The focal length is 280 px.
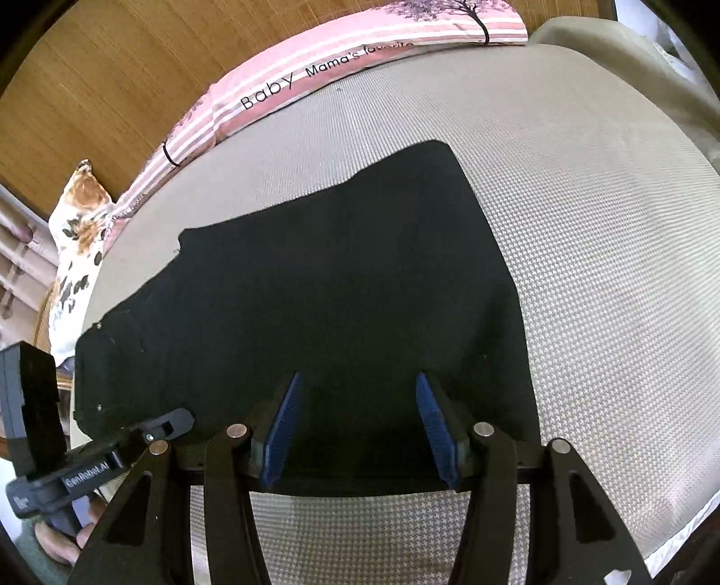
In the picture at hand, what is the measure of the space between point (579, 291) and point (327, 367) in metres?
0.145

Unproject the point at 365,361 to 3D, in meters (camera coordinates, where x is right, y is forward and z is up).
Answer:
(0.003, 0.135, -0.028)

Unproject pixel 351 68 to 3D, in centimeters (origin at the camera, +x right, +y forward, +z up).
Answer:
(-1.0, 30.1, 35.3)

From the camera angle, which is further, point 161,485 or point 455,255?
point 455,255

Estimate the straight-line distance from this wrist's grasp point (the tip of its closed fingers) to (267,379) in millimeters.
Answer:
60

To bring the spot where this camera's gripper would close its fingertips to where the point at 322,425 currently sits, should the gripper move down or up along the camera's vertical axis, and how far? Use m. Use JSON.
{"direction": "down", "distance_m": 0.024}

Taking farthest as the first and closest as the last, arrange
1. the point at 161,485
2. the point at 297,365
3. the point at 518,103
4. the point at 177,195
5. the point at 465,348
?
1. the point at 177,195
2. the point at 518,103
3. the point at 297,365
4. the point at 465,348
5. the point at 161,485

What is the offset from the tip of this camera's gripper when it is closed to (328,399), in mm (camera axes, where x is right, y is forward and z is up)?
(-16, 4, -11)

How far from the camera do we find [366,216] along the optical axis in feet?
0.545

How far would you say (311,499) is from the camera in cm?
12.6

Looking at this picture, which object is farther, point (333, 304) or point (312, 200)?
point (312, 200)

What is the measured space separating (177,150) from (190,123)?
0.062 metres

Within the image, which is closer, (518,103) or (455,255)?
(455,255)

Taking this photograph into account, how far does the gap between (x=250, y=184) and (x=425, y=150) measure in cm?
20.1

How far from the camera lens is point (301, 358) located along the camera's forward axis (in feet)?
0.486

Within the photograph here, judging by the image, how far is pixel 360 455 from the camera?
11.8cm

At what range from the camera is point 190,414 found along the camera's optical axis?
160 mm

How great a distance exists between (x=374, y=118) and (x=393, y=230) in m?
0.175

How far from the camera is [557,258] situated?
12.8 centimetres

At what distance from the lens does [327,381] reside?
13.7cm

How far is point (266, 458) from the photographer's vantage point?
0.212 ft

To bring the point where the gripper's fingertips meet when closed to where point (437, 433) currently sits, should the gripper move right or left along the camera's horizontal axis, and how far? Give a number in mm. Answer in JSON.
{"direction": "right", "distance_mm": 24}

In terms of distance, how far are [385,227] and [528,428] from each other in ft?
0.430

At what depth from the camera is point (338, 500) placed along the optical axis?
121mm

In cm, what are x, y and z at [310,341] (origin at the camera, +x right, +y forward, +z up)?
(-2.6, 15.0, -2.0)

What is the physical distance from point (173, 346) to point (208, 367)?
56mm

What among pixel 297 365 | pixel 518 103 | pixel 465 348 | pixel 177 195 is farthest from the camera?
pixel 177 195
